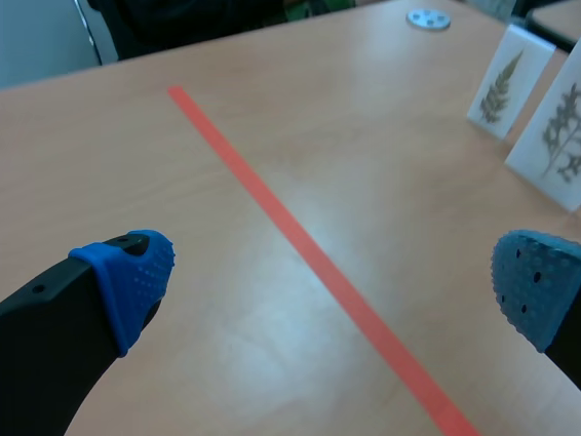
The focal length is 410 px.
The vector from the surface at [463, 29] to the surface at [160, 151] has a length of 21 inches.
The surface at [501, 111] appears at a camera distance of 18 inches.
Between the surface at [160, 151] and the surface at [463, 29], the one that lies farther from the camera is the surface at [463, 29].
